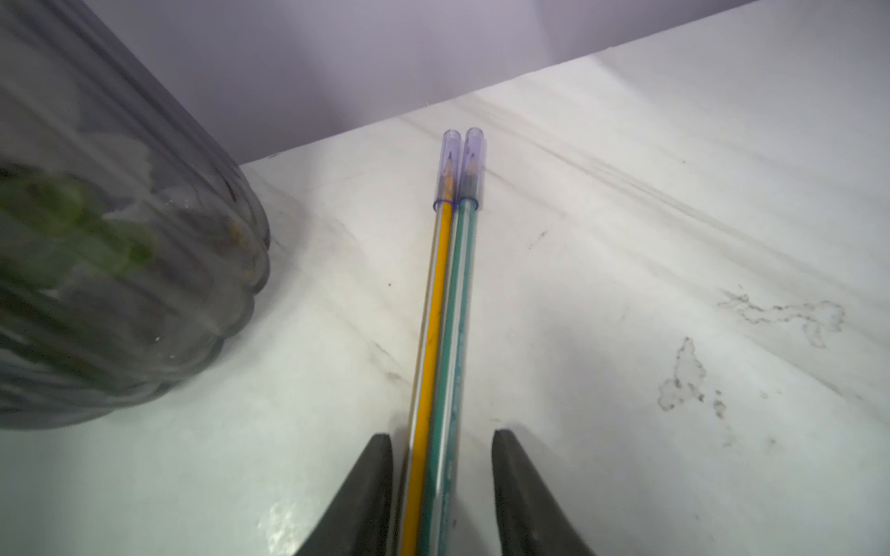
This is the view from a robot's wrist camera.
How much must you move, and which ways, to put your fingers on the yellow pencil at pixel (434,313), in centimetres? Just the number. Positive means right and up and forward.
[-0.3, +1.9, +4.0]
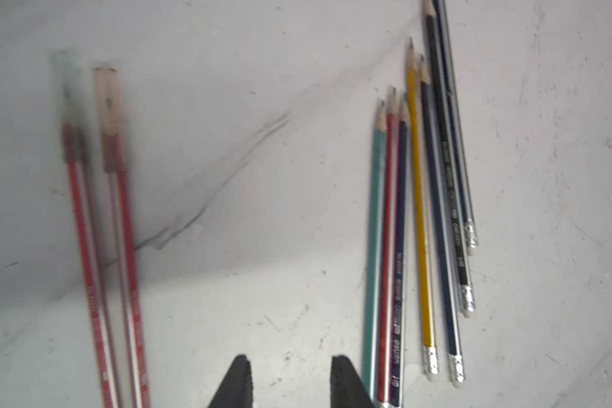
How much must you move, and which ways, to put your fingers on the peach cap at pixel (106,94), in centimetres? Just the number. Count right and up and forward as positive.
[-9.3, +5.7, +9.9]
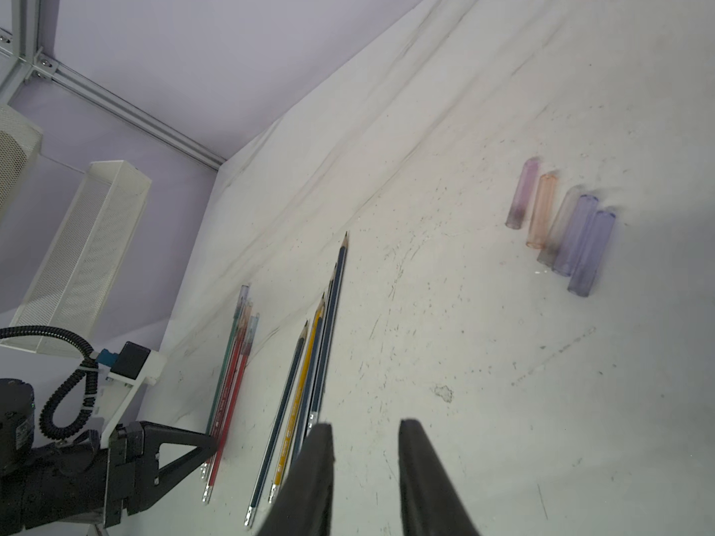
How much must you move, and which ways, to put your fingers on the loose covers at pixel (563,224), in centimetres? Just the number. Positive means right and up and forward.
[+12.4, +0.6, +13.2]
